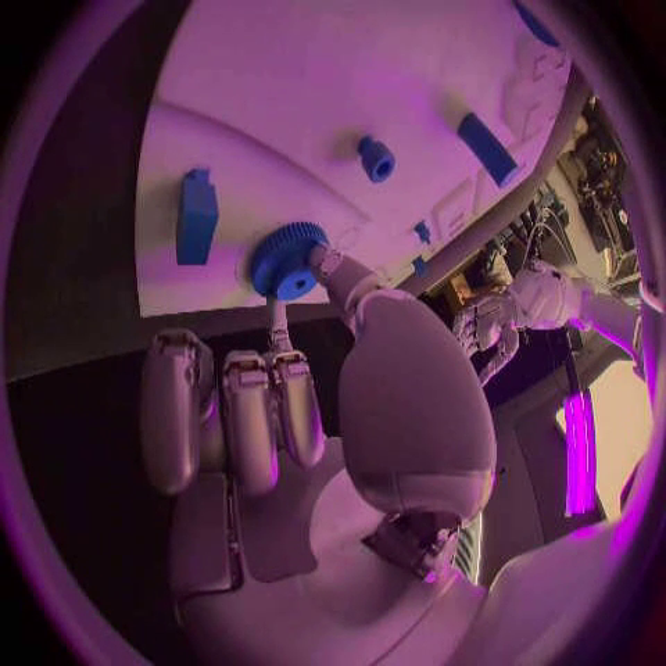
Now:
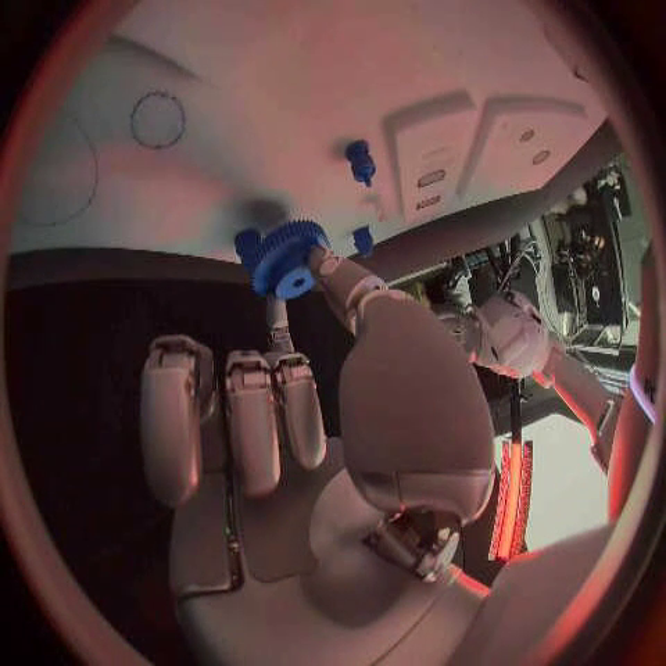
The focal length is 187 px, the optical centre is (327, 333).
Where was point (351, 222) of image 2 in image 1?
[412, 257]
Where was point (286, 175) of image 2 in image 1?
[387, 247]
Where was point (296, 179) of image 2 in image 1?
[391, 248]
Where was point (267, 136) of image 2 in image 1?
[385, 235]
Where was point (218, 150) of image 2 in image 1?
[364, 245]
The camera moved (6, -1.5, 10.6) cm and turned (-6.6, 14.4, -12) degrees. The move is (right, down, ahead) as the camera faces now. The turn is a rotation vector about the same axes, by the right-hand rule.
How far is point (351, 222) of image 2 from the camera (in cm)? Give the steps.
Match in image 1: (412, 257)
Lens distortion: too large to triangulate
Depth by eye: about 17.5 cm
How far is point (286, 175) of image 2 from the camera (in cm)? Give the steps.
Match in image 1: (387, 247)
Lens distortion: too large to triangulate
Depth by eye: about 9.6 cm
